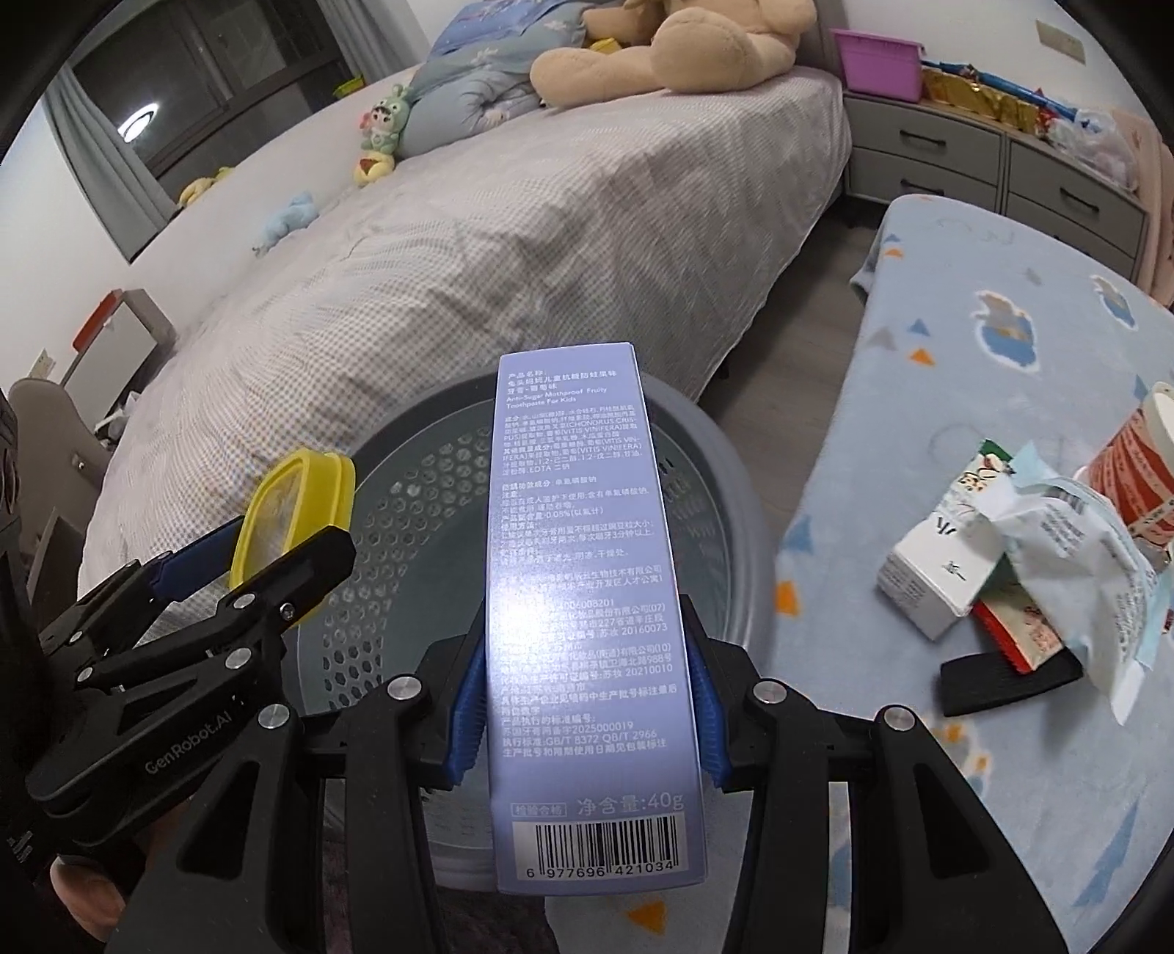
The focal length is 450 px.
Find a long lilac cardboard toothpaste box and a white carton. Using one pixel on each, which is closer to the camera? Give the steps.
Long lilac cardboard toothpaste box: pixel (593, 740), depth ≈ 8.1 cm
White carton: pixel (935, 574), depth ≈ 11.8 cm
Depths: 8.1 < 11.8
Answer: long lilac cardboard toothpaste box
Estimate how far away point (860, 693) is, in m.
0.131
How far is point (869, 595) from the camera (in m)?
0.149
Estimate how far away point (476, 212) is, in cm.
35.6
